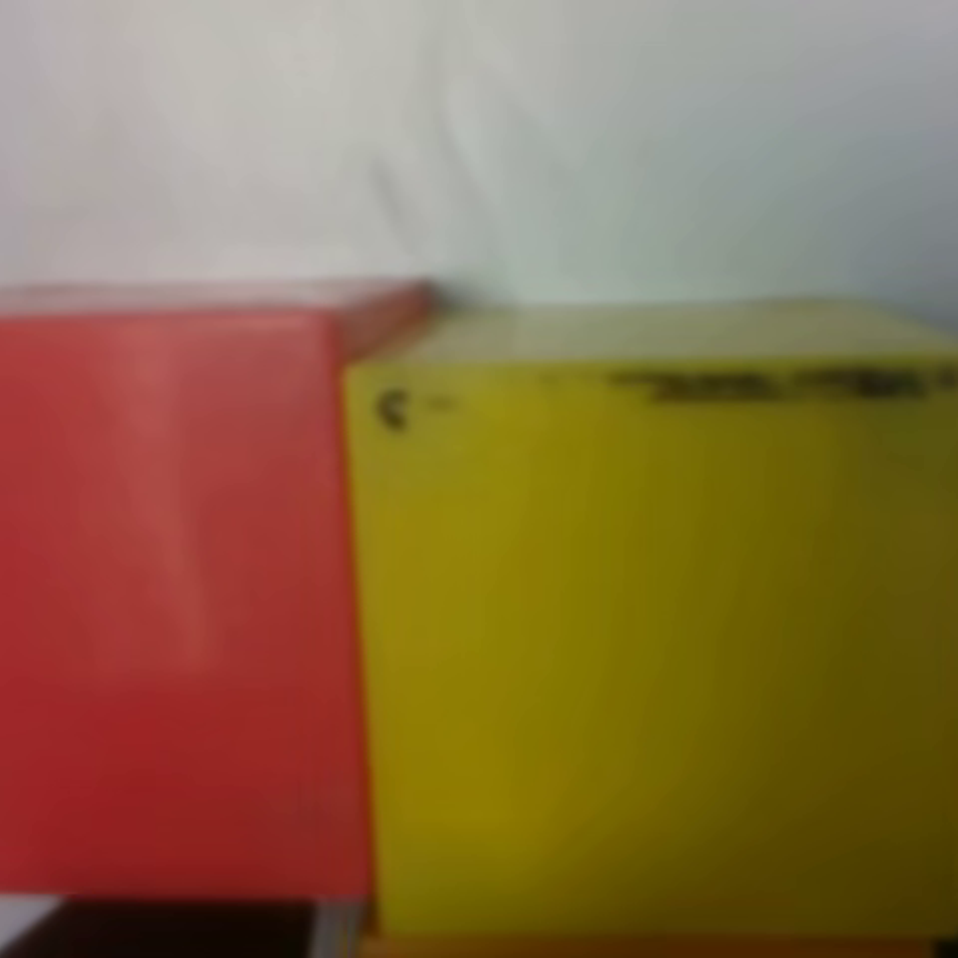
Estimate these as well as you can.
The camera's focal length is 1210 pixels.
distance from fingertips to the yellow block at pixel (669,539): 5.5 cm
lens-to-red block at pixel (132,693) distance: 7.7 cm
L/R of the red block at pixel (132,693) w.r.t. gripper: Left
